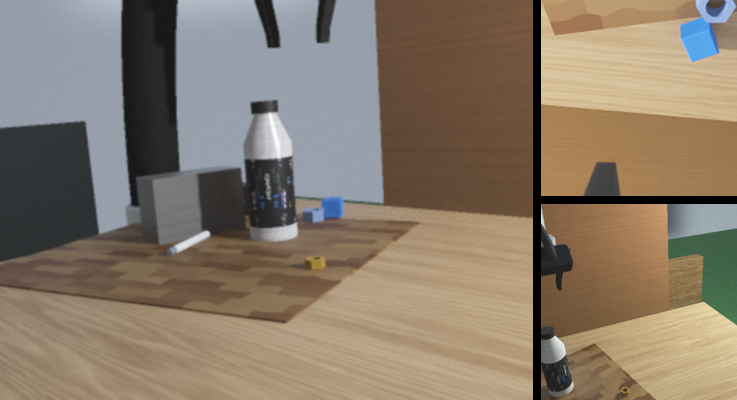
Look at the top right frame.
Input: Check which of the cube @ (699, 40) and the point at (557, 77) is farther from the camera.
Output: The point at (557, 77).
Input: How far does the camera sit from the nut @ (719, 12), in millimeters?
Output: 313 millimeters.
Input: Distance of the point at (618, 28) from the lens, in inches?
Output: 13 inches.
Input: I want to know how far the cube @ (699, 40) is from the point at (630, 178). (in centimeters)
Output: 44 centimeters.
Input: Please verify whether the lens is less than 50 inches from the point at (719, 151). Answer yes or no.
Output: Yes.
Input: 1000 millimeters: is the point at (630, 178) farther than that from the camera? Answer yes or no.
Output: No.
